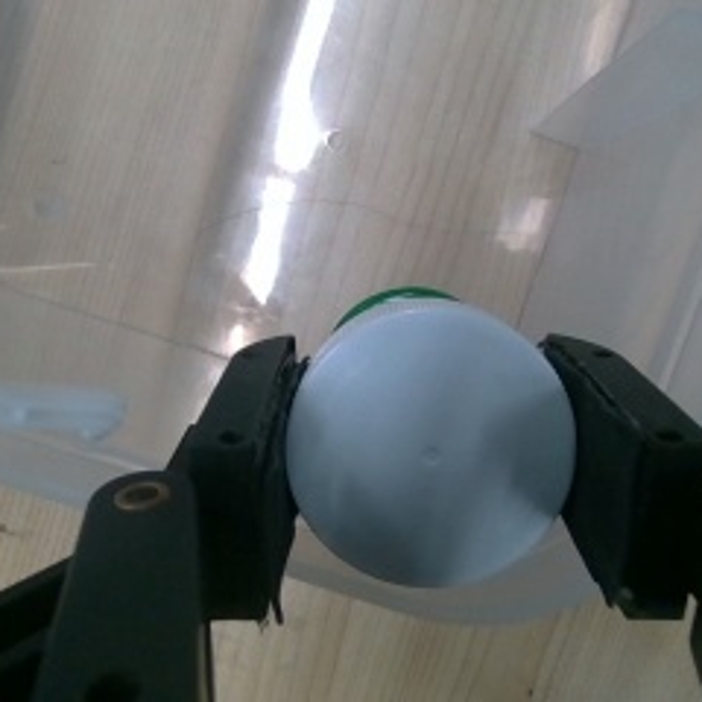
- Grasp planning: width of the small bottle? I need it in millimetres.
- The physical width of the small bottle comes out to 37 mm.
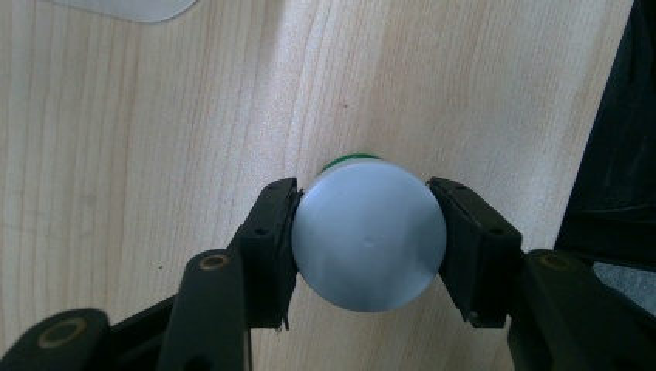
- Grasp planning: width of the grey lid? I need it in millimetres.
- The physical width of the grey lid comes out to 36 mm.
